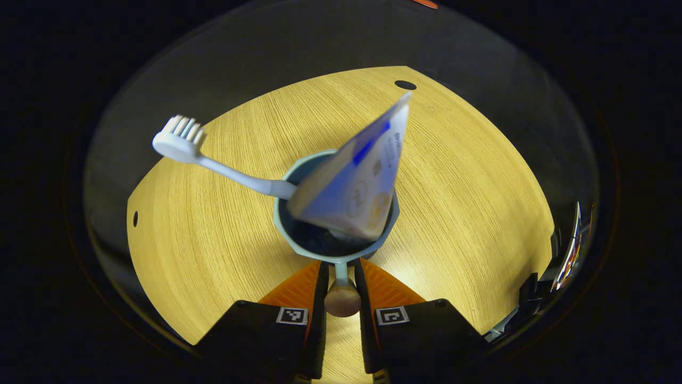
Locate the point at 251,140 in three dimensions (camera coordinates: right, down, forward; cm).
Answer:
(-17.4, -12.6, 28.7)

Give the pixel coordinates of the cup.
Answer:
(284,218)

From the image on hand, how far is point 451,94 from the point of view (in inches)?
12.73

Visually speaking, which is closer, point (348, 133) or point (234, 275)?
point (234, 275)

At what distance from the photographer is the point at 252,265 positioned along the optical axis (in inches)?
7.88

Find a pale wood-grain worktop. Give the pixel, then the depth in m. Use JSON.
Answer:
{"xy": [212, 223], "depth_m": 0.227}

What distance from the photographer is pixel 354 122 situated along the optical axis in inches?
11.12

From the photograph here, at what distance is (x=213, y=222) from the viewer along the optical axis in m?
0.227

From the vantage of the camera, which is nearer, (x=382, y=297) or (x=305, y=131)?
(x=382, y=297)

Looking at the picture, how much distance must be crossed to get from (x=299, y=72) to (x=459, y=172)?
1.512 feet

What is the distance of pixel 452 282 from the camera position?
17.2 centimetres

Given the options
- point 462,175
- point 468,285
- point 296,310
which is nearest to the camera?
point 296,310

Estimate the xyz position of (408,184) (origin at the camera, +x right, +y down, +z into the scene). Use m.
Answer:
(0.099, -0.019, 0.231)

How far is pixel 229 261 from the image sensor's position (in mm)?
204

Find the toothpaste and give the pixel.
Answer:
(354, 179)

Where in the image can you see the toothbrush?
(178, 145)

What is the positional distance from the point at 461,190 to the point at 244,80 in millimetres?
538

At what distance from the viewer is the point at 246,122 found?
31.2 cm

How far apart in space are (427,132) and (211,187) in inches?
16.48

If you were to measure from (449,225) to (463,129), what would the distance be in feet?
0.813

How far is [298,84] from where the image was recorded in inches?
13.98
